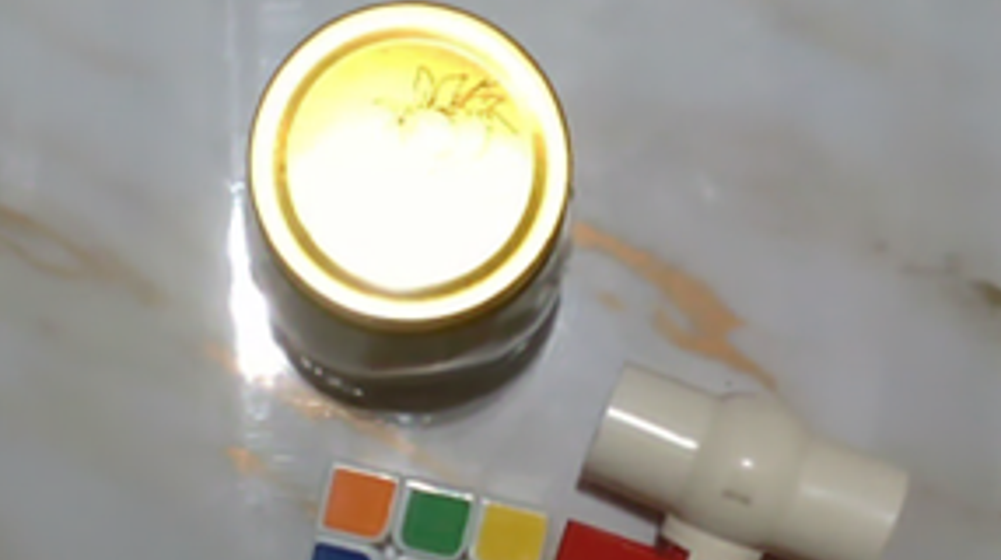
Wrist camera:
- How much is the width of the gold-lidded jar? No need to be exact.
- 7 centimetres
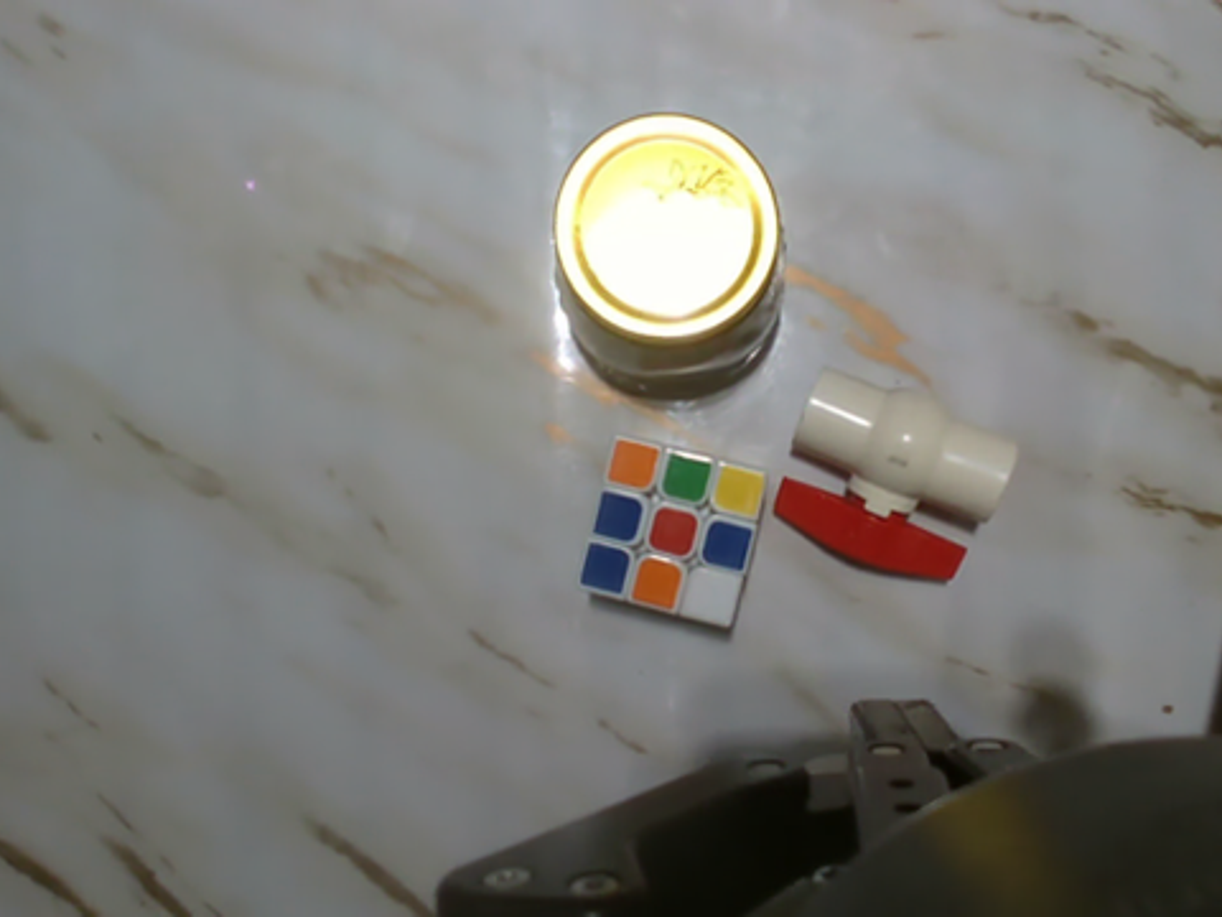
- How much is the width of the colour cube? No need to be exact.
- 5 centimetres
